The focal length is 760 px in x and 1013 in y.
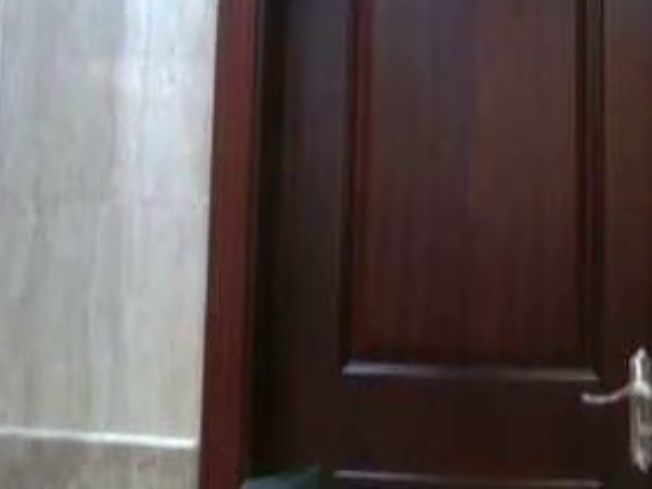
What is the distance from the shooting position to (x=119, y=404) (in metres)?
1.25

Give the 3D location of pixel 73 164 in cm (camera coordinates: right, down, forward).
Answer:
(-39.7, -9.9, 131.0)

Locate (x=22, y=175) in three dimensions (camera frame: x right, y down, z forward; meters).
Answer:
(-0.480, -0.085, 1.328)

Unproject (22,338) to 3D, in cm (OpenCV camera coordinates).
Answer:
(-46.8, 11.1, 129.6)

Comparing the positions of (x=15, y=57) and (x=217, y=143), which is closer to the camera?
(x=217, y=143)

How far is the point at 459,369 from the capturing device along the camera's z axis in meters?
1.22

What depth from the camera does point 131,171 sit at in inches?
50.60

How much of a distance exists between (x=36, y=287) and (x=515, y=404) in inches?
30.88

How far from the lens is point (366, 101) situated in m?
1.30

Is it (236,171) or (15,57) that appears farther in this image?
(15,57)

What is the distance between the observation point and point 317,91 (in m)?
1.32

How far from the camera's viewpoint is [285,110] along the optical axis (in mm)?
1322

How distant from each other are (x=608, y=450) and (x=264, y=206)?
633mm

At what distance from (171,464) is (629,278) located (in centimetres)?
75.7

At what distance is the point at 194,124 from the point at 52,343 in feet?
1.12

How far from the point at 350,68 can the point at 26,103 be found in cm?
53.2

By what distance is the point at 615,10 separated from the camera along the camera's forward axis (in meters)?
1.21

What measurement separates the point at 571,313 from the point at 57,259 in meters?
0.83

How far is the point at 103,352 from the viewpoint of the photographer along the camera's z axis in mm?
1263

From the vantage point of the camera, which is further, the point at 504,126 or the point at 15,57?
the point at 15,57

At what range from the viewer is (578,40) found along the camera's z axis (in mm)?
1219
